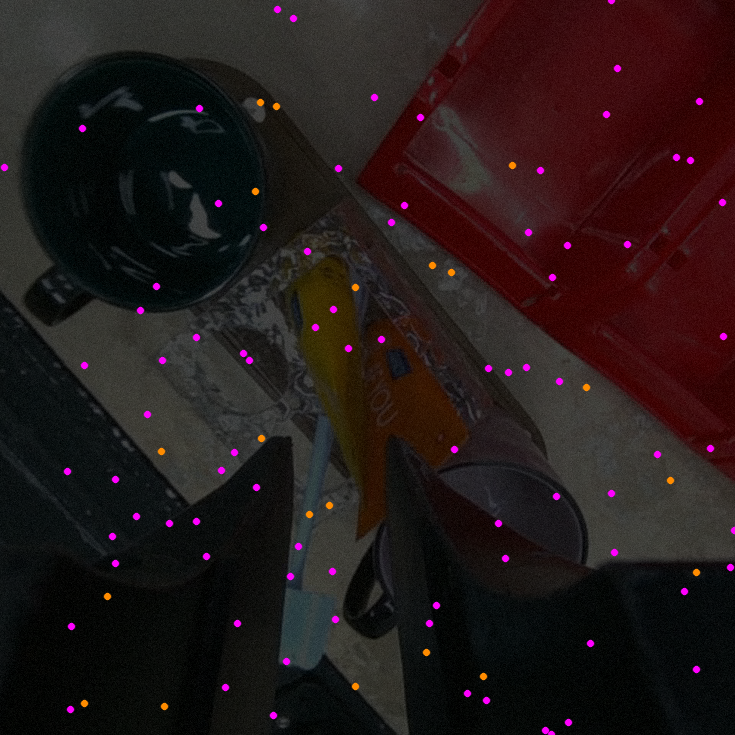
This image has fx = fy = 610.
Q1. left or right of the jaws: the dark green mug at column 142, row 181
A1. Easy: left.

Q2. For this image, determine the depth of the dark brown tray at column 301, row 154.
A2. The depth is 28.9 centimeters.

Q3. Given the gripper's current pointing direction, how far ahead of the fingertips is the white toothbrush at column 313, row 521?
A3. 3.1 centimeters along the approach axis.

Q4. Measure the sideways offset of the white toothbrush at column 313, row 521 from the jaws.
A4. Roughly 1.1 centimeters left.

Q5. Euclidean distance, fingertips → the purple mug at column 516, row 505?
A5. That's about 19.5 centimeters.

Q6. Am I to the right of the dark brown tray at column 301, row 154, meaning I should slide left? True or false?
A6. True.

